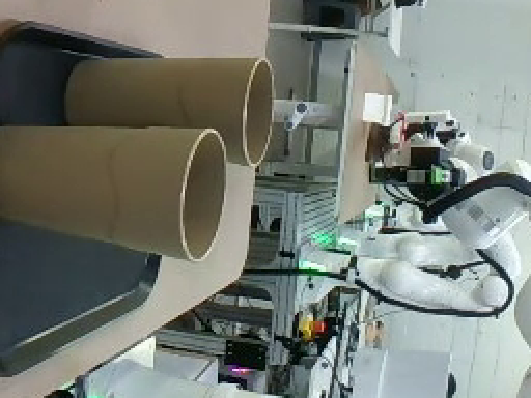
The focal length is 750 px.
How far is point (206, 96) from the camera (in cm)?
55.5
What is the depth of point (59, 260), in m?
0.66
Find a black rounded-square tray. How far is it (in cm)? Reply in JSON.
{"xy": [42, 287], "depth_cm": 63.6}
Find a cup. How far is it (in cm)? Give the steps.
Position in the image: (222, 94)
Edge pixels: (65, 112), (270, 112)
Apparent span = 270 - 65 = 205 px
True span: about 16.4 cm
Distance = focal length * true span / apparent span = 750 * 16.4 / 205 = 60.0 cm
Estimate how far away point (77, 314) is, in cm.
71.2
